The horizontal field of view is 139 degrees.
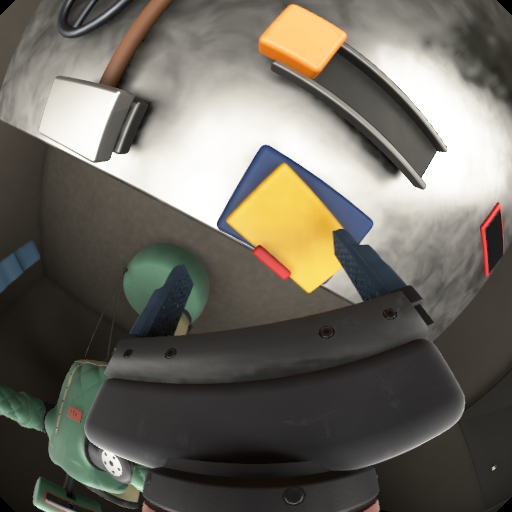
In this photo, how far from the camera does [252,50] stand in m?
0.131

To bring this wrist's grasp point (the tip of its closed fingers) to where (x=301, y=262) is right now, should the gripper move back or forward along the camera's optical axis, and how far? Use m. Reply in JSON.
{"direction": "forward", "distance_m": 0.024}

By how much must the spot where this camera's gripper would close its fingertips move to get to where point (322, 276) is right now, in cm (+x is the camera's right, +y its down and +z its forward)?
(5.8, 1.6, 3.2)

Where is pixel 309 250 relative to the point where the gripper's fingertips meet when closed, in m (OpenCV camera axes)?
(0.042, -0.007, 0.019)

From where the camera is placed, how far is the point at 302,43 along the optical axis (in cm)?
8.9

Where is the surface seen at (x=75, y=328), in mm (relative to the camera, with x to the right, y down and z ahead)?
(-1502, 603, 1235)

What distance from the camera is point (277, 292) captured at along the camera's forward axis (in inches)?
52.19

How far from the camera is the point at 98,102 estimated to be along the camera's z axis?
0.106 metres

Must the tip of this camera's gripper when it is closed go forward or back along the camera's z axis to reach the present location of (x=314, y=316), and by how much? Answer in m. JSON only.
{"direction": "back", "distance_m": 0.090}

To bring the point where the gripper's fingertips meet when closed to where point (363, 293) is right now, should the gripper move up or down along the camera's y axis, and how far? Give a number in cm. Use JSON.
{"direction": "down", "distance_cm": 1.7}

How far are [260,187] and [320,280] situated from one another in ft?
0.324

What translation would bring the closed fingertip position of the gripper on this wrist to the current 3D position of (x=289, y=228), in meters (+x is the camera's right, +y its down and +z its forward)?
(0.024, -0.024, 0.010)

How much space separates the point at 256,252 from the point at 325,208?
0.211ft

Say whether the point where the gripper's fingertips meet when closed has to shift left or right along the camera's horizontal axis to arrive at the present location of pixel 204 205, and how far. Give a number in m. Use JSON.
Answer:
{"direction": "left", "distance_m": 0.054}

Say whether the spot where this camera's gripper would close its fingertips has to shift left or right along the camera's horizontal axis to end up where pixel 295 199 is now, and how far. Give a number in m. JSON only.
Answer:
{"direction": "right", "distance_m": 0.027}

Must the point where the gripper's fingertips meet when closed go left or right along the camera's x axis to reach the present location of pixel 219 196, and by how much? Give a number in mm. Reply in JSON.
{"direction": "left", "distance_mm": 38}

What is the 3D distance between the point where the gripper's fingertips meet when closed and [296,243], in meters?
0.037

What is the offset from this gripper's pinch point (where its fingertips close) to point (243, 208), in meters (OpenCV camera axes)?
(-0.011, -0.038, 0.002)

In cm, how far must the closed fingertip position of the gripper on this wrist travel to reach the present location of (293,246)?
3.5

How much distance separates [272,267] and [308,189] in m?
0.069
